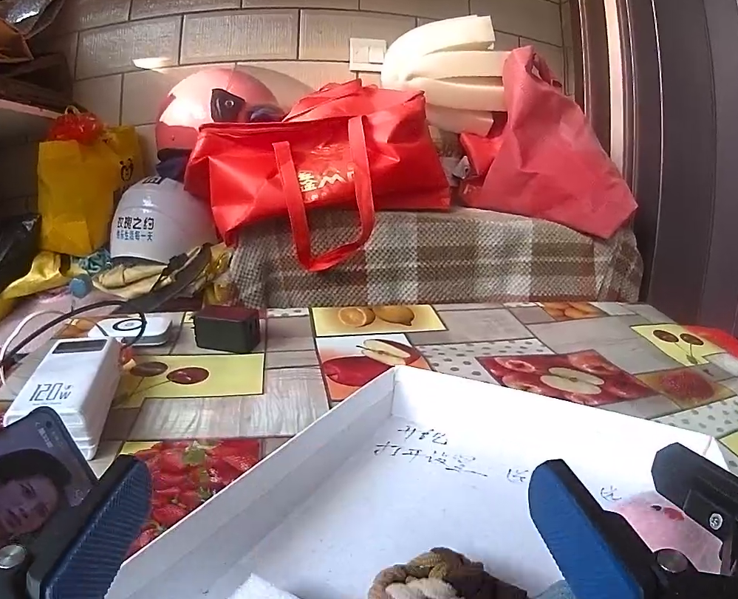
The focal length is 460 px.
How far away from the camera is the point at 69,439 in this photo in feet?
0.621

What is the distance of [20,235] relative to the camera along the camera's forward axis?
65.3 cm

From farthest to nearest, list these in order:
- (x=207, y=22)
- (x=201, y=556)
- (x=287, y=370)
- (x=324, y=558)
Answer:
(x=207, y=22)
(x=287, y=370)
(x=324, y=558)
(x=201, y=556)

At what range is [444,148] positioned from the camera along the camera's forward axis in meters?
0.869

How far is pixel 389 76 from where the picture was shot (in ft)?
2.475

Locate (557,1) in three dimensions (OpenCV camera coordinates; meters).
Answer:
(0.516, -0.814, 0.962)

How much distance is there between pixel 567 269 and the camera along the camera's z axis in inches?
28.36

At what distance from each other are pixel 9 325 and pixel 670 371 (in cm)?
104.2

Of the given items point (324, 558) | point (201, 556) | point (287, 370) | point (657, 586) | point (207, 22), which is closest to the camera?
point (657, 586)

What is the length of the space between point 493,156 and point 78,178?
2.448 ft

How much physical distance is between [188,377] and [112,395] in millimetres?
78

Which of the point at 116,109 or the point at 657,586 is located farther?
the point at 116,109

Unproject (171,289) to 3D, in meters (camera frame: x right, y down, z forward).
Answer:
(-0.318, -0.021, 0.687)

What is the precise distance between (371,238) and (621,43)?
703 millimetres

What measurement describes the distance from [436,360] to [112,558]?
396mm

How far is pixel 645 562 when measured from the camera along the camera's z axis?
6.3 centimetres

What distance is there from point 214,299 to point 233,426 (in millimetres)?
463

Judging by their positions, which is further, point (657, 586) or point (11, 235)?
point (11, 235)

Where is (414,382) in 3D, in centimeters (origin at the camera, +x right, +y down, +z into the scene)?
(3.4, 6.1, 33.3)

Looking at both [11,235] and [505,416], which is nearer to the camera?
[505,416]

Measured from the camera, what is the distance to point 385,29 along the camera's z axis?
932mm

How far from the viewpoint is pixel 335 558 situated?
0.195 meters

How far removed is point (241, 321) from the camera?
450 mm
